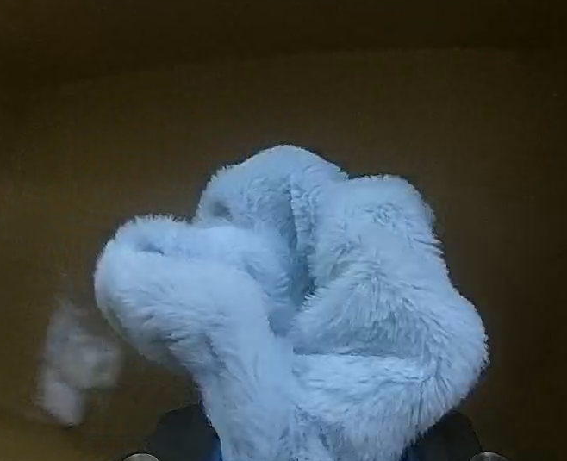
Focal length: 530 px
Would you say the spot at pixel (328, 394) is behind the spot at pixel (508, 370), depth-wise, from the camera's view?
(A) No
(B) Yes
A

Which is at less depth: the spot at pixel (198, 284) or the spot at pixel (63, 61)?
(A) the spot at pixel (198, 284)
(B) the spot at pixel (63, 61)
A

distance camera the spot at pixel (180, 345)
(A) 0.149 m
(B) 0.356 m
(C) 0.231 m
(D) 0.097 m
D

Compute the depth of the spot at pixel (214, 432) in camera coordinates.
(A) 0.048 m
(B) 0.014 m
(C) 0.090 m
(D) 0.025 m
C

